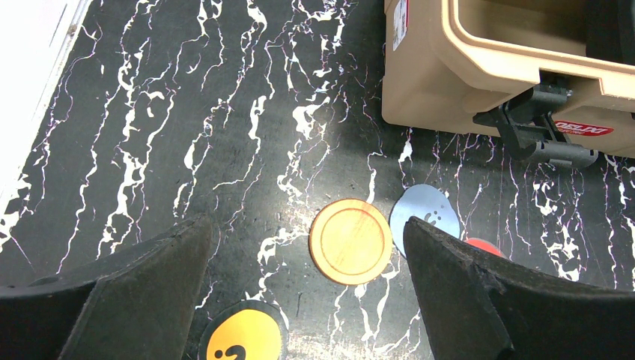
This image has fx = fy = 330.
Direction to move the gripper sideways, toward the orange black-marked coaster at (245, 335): left.
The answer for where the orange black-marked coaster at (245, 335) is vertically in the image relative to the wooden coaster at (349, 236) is down.
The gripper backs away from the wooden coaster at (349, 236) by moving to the left.
